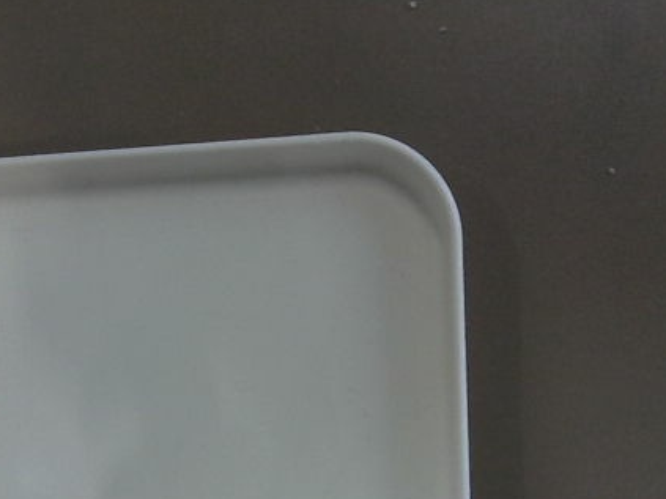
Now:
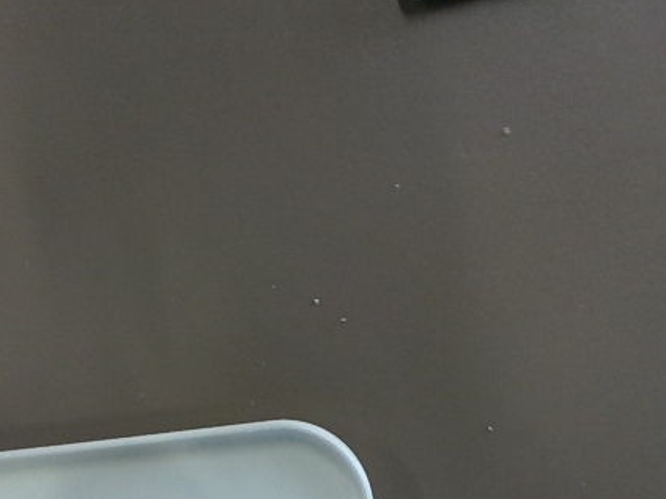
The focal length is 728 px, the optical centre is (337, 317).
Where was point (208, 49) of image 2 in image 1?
out of view
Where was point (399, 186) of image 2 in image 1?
out of view
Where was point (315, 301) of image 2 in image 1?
[409, 9]
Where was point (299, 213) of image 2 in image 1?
out of view
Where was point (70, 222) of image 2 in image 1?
out of view
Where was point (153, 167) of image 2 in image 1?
out of view
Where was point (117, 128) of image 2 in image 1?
out of view
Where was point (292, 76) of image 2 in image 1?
out of view
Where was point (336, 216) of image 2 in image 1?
out of view
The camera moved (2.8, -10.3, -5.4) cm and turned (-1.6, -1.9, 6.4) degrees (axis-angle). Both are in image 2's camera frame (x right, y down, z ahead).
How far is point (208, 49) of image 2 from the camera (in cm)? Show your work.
In image 1: out of view, so can't triangulate
Depth by eye ≈ 29.1 cm
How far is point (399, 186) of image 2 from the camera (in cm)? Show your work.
In image 1: out of view, so can't triangulate
Depth by eye ≈ 27.9 cm
